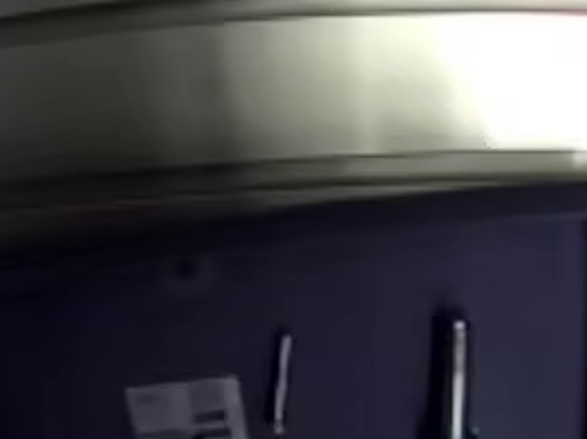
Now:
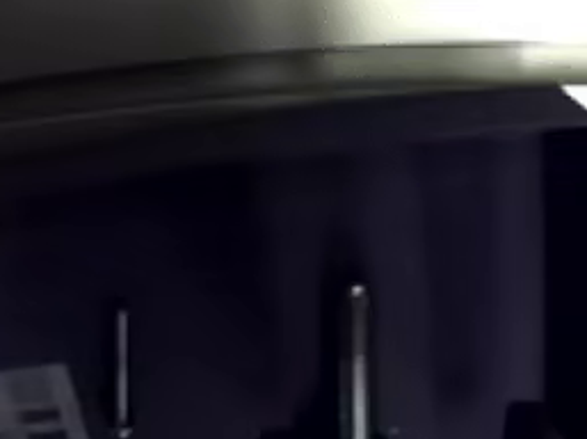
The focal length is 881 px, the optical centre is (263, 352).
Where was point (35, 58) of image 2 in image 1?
[231, 150]
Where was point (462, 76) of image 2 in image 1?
[533, 174]
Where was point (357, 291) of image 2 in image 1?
[459, 326]
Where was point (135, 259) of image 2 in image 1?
[298, 300]
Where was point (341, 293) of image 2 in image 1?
[447, 328]
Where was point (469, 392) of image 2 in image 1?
[531, 402]
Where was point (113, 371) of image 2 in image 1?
[275, 383]
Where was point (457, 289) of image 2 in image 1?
[526, 326]
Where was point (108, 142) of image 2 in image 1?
[284, 215]
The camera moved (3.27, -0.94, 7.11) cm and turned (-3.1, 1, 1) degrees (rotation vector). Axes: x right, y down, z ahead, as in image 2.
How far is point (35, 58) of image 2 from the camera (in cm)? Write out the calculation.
Same point in image 1: (231, 150)
Lens distortion: too large to triangulate
Estimated depth ≈ 17.0 cm
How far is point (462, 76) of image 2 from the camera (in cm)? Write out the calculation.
Same point in image 1: (533, 174)
Lens distortion: too large to triangulate
Estimated depth ≈ 17.5 cm
